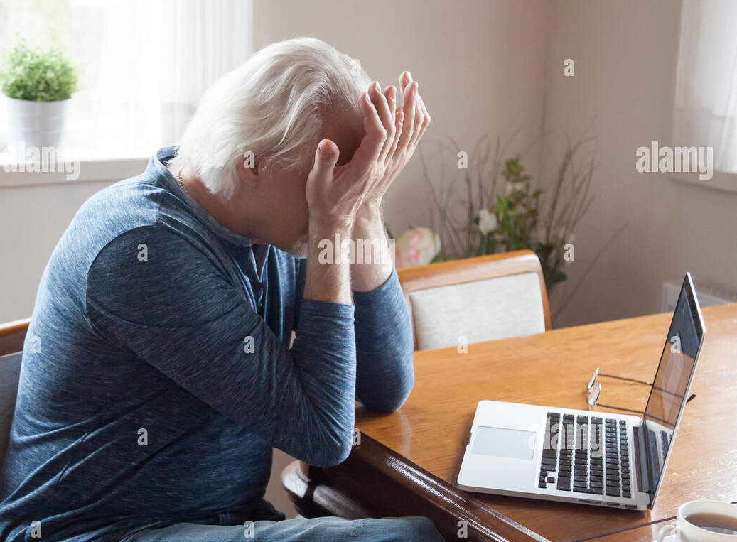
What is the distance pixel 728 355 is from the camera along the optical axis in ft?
5.50

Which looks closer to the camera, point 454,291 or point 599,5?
point 454,291

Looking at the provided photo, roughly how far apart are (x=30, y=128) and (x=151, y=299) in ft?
4.31

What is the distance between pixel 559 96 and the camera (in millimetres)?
3094

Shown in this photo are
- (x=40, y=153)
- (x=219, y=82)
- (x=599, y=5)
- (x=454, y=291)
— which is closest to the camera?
(x=219, y=82)

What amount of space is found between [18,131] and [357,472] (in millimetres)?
1431

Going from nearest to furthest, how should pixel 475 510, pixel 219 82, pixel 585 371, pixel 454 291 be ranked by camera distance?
pixel 475 510, pixel 219 82, pixel 585 371, pixel 454 291

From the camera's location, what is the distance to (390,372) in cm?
137

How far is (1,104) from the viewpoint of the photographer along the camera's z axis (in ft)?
7.71

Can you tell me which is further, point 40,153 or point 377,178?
point 40,153

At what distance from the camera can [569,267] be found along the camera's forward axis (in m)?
3.11

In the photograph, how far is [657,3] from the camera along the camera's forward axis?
8.86 feet

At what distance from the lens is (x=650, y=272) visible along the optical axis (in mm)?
2805

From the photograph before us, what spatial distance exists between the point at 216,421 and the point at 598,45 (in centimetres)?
215

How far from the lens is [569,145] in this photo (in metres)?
3.07

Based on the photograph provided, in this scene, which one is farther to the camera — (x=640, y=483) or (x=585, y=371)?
(x=585, y=371)

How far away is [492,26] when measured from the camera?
2.97 meters

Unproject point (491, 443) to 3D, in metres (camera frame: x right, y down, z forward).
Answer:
(0.17, 0.24, 1.25)

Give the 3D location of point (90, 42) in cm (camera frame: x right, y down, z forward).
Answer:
(-75, -61, 240)

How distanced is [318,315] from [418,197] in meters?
1.73

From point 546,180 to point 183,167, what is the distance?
208 centimetres

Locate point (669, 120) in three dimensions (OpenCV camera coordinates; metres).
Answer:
(0.89, -0.44, 2.65)

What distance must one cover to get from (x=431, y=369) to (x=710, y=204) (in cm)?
138
